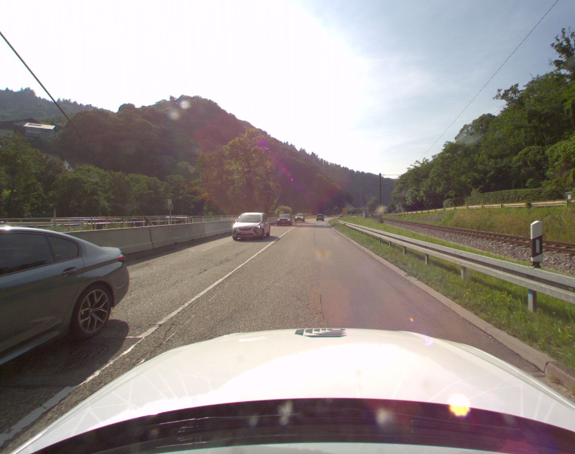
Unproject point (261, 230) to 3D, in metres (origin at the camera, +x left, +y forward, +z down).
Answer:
(1.50, 19.27, 0.20)

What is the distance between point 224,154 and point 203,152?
3886mm

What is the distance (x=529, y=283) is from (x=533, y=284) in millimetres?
48

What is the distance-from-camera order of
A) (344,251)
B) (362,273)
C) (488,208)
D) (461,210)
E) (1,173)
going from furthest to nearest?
(1,173) → (461,210) → (488,208) → (344,251) → (362,273)

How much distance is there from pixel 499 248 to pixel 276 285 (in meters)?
10.7

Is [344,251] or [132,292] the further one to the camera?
[344,251]

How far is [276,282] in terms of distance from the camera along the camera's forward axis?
23.2 feet

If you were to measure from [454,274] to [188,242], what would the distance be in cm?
1292

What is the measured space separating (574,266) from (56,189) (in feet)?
325

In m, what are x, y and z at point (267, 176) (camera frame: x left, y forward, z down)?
(4.31, 69.46, -11.32)

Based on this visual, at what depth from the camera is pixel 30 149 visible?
65770 millimetres

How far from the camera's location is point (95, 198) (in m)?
76.7

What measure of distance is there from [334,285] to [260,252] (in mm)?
6490

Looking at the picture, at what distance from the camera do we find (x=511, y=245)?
41.5 ft

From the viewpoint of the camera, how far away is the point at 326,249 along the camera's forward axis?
521 inches

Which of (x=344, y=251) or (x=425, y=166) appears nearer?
(x=344, y=251)

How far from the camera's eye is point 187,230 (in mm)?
16526

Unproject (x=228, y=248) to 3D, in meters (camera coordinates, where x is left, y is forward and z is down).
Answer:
(2.65, 14.52, 0.94)

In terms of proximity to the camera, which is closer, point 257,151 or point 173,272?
point 173,272

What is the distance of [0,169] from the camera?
6197 centimetres

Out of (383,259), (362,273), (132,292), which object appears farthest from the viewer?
(383,259)

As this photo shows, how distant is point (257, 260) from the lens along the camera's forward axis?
10.5 m

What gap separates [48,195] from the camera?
7171 centimetres
